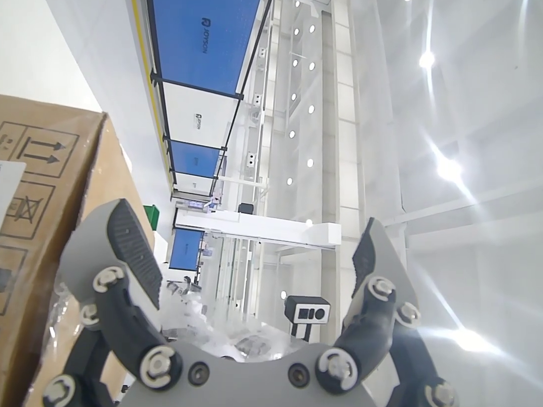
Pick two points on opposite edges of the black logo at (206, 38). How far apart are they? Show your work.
Actual size ≈ 32.7 cm
Endpoints: (206, 18), (206, 53)
Apparent size = 53 - 18 = 35 px
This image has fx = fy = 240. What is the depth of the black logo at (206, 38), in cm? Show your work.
Depth = focal length * actual size / apparent size = 240 * 32.7 / 35 = 224.2 cm
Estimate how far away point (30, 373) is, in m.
0.107
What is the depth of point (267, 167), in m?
7.143
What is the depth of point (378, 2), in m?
4.923
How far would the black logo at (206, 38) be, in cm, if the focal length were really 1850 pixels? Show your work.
Depth = focal length * actual size / apparent size = 1850 * 32.7 / 35 = 1728.4 cm
